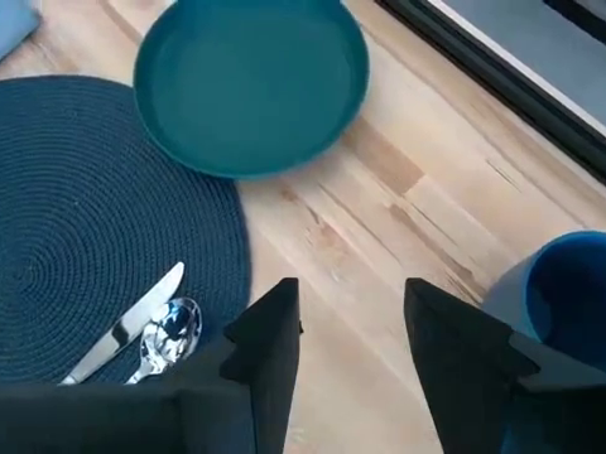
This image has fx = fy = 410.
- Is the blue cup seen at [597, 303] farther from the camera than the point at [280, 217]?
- no
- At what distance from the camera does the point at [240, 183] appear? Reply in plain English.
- About 356 mm from the camera.
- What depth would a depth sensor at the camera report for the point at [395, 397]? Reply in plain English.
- 300 mm or so.
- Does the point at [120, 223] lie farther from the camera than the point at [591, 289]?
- yes
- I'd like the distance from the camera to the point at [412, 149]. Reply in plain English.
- Roughly 353 mm from the viewpoint.
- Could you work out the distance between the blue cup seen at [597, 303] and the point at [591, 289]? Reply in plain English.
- Around 10 mm.
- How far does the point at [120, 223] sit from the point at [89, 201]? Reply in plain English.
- Estimated: 37 mm.
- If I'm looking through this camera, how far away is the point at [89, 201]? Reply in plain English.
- The camera is 359 mm from the point at [89, 201].
